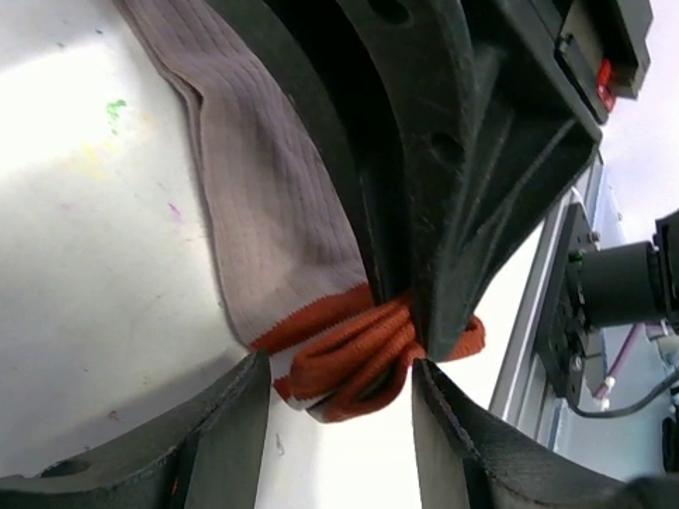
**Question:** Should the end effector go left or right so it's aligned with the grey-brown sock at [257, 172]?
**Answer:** left

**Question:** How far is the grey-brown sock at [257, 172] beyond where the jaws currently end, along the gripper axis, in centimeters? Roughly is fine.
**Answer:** 7

